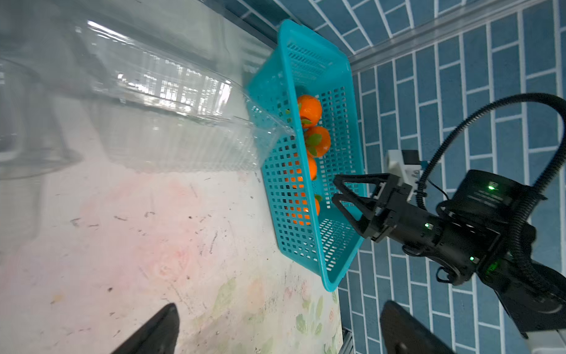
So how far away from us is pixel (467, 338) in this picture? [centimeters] 47.1 centimeters
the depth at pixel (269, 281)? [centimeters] 35.5 centimeters
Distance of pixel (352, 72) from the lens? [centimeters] 56.9 centimeters
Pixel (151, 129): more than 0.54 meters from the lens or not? no
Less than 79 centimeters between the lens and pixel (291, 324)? yes
